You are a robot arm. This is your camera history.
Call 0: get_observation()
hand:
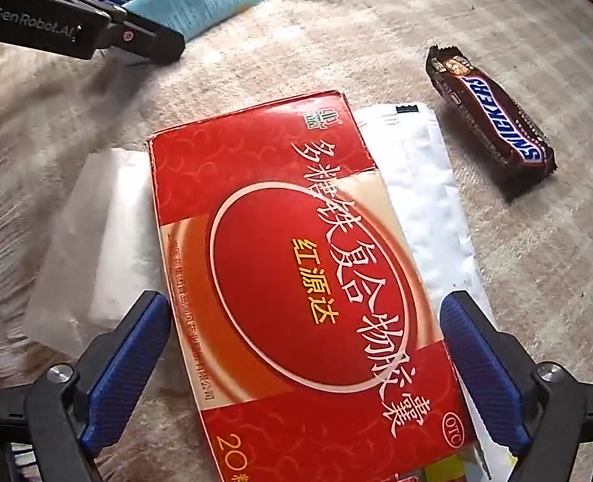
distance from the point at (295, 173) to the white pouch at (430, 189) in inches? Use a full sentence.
The direct distance between the point at (295, 173) and the white pouch at (430, 189) works out to 2.2 inches.

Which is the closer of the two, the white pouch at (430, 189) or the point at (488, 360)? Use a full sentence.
Comparing the white pouch at (430, 189) with the point at (488, 360), the nearer to the camera is the point at (488, 360).

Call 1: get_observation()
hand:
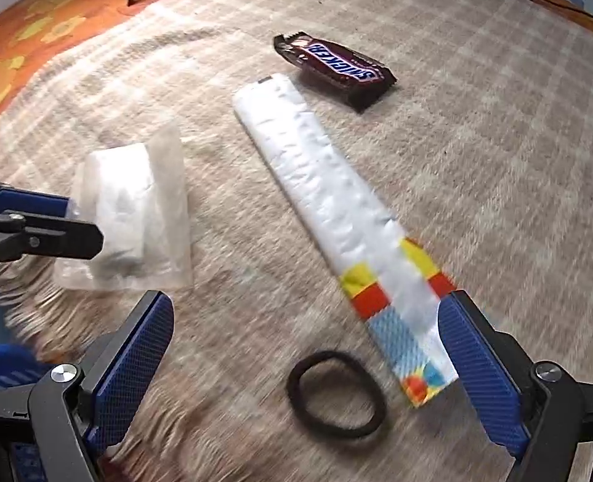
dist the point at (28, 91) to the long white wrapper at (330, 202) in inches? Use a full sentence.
As the crow flies, the point at (28, 91) to the long white wrapper at (330, 202) is 12.1 inches.

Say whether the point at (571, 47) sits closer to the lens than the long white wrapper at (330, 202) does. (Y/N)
N

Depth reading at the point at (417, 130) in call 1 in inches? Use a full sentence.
The depth of the point at (417, 130) in call 1 is 8.4 inches.

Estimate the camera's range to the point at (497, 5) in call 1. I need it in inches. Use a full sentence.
The estimated depth of the point at (497, 5) in call 1 from the camera is 11.6 inches.

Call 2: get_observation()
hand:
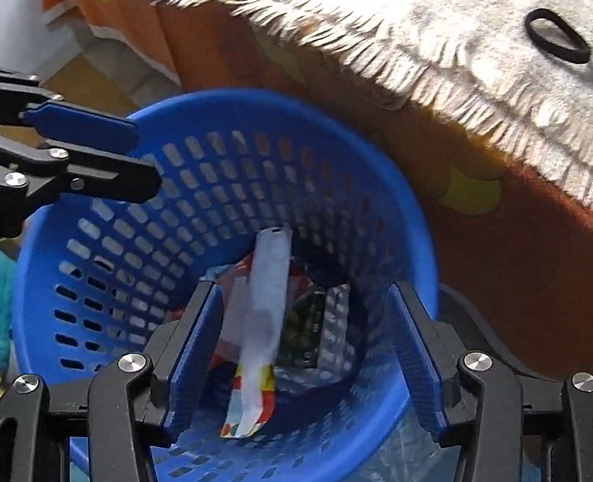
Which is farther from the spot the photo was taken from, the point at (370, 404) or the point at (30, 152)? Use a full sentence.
Between the point at (370, 404) and the point at (30, 152), the one lying at greater depth is the point at (370, 404).

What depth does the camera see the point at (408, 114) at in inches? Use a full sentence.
The distance between the lens and the point at (408, 114) is 6.2 inches.

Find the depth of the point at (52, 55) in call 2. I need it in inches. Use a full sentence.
The distance from the camera to the point at (52, 55) in call 2 comes out to 26.0 inches.

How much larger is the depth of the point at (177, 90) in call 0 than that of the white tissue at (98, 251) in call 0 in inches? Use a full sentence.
Behind the white tissue at (98, 251) in call 0, at a greater camera distance, sits the point at (177, 90) in call 0, by 1.1 inches.

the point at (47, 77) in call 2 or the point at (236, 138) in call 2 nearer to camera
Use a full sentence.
Looking at the point at (47, 77) in call 2 and the point at (236, 138) in call 2, what sits nearer the lens is the point at (236, 138) in call 2.

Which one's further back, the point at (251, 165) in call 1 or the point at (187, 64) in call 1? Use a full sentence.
Out of the point at (251, 165) in call 1 and the point at (187, 64) in call 1, the one further from the camera is the point at (187, 64) in call 1.

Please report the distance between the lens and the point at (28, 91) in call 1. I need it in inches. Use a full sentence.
The camera is separated from the point at (28, 91) in call 1 by 10.7 inches.

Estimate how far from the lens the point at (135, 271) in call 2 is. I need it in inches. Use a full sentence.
From the lens, the point at (135, 271) in call 2 is about 12.5 inches away.

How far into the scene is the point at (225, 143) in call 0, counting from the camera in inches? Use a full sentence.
The z-distance from the camera to the point at (225, 143) in call 0 is 4.8 inches.

